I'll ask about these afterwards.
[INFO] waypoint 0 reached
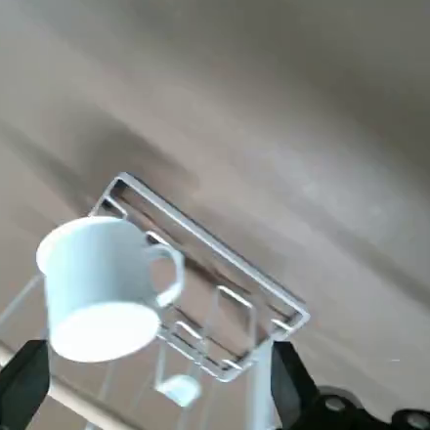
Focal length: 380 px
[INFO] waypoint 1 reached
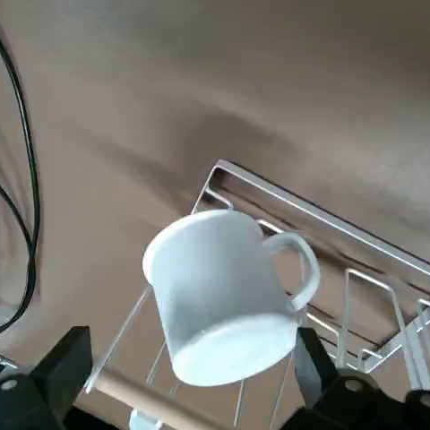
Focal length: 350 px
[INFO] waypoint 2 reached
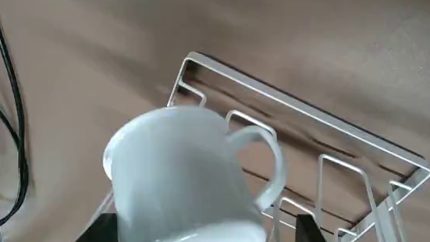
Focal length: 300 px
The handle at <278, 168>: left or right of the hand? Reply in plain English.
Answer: Right.
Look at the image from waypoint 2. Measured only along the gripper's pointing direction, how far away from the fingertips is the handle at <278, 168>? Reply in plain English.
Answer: Around 18mm to go.
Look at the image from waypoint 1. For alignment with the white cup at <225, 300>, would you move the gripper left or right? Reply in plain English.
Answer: The answer is right.
